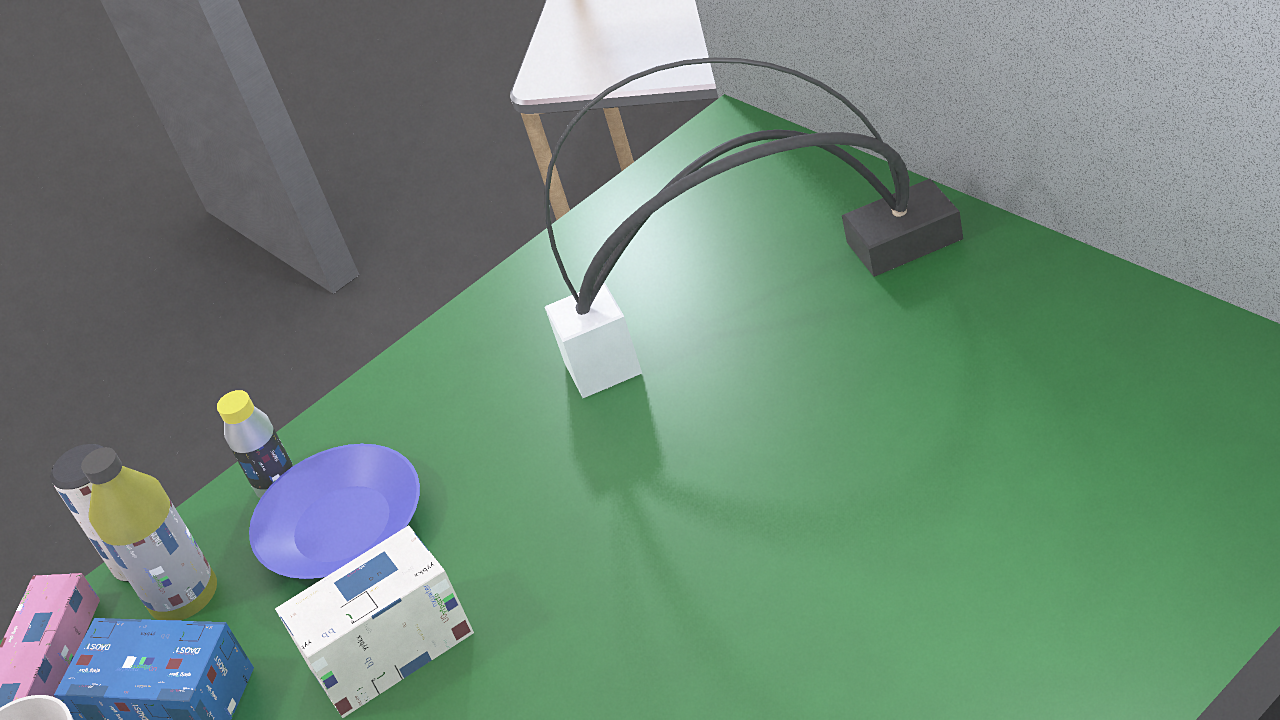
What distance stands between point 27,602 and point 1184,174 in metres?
1.068

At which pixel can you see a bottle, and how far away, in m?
(147, 538), 1.487 m

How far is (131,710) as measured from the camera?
1.426 meters

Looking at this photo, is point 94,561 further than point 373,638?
Yes

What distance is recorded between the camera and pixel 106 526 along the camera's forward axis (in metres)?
1.474

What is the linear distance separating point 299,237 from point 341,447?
5.827 feet

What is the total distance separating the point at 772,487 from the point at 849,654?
0.634ft

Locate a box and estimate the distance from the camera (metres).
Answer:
[155,671], 1.427 metres

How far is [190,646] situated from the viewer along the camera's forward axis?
1438mm

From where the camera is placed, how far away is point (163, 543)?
1.500 metres

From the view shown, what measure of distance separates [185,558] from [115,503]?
8.9cm

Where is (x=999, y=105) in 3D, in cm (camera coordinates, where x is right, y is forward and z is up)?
(32.8, 161.0, 23.2)

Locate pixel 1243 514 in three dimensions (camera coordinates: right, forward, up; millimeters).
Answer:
(469, 1372, -120)

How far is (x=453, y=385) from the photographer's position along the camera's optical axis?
5.570 feet

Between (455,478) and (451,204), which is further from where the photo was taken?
(451,204)

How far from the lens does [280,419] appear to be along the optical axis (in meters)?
3.171

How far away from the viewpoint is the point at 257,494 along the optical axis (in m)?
1.643

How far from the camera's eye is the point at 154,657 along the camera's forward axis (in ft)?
4.720

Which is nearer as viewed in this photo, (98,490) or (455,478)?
(98,490)
